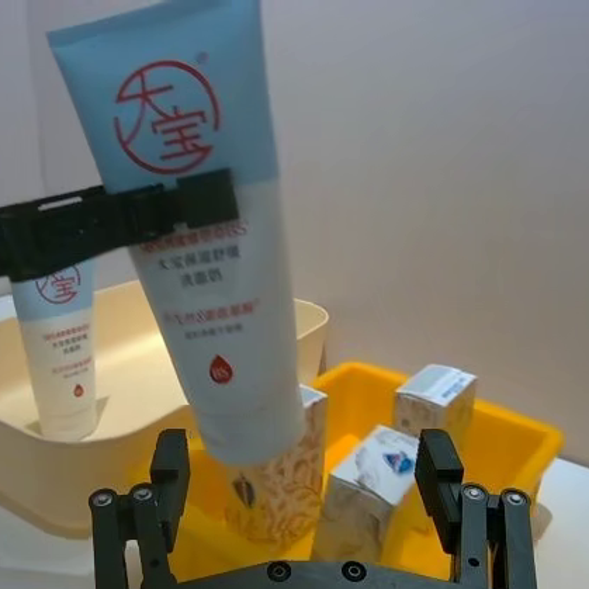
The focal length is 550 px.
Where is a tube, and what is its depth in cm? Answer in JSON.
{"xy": [54, 305], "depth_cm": 43.7}
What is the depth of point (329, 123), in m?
0.533
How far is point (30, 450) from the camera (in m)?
0.342
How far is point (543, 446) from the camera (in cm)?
36.5
